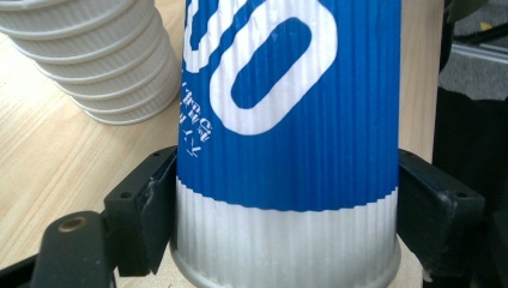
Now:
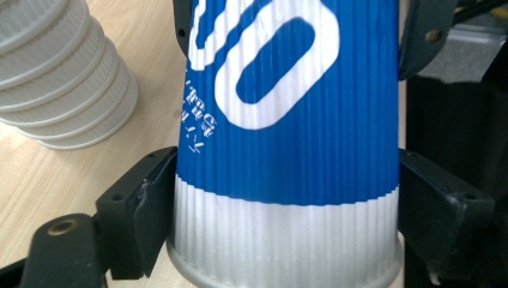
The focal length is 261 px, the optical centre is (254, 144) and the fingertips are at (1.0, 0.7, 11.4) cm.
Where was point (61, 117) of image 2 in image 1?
[115, 94]
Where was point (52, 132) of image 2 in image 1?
[104, 106]
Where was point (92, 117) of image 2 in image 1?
[143, 96]
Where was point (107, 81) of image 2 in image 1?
[160, 64]
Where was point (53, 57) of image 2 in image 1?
[117, 41]
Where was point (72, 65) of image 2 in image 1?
[132, 50]
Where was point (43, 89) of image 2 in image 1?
[103, 68]
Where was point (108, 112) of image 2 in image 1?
[156, 93]
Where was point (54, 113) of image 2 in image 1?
[109, 90]
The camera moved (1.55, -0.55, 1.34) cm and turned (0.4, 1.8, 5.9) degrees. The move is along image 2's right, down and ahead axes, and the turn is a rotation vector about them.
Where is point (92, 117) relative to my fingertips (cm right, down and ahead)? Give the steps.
Same point in image 1: (143, 96)
Lens distortion: small
With the camera's turn undone = (143, 96) rotated by (-0.4, -1.8, -5.9) degrees = (129, 109)
Shift in x = 129 − 92 = 37 px
Pixels from centre = 129 − 254 = -125 px
Depth = (focal length × move right − pixels from centre × move ahead) / shift = (261 × 1.55 − (-125) × 1.34) / 37 = (404.55 − (-167.5)) / 37 = 572.05 / 37 = 15.5 cm
Right of the camera = (x − centre x) × depth / focal length = (92 − 254) × 15.5 / 261 = -9.6 cm
Down from the camera = (y − centre y) × depth / focal length = (117 − 144) × 15.5 / 261 = -1.6 cm
Offset = (right, down, depth) − fingertips = (-9.6, -1.6, 15.5) − (1.0, 0.7, 11.4) = (-10.6, -2.3, 4.1) cm
Would closing now pinch that exact spot? no
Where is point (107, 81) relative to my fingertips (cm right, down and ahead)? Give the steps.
Same point in image 1: (160, 64)
Lens distortion: small
With the camera's turn undone = (160, 64) rotated by (-0.4, -1.8, -5.9) degrees = (143, 76)
Shift in x = 143 − 107 = 36 px
Pixels from centre = 143 − 254 = -111 px
Depth = (focal length × move right − pixels from centre × move ahead) / shift = (261 × 1.55 − (-111) × 1.34) / 36 = (404.55 − (-148.74)) / 36 = 553.29 / 36 = 15.4 cm
Right of the camera ≈ -8.8 cm
Down from the camera ≈ -3.8 cm
Offset = (right, down, depth) − fingertips = (-8.8, -3.8, 15.4) − (1.0, 0.7, 11.4) = (-9.8, -4.5, 4.0) cm
Would closing now pinch that exact spot? no
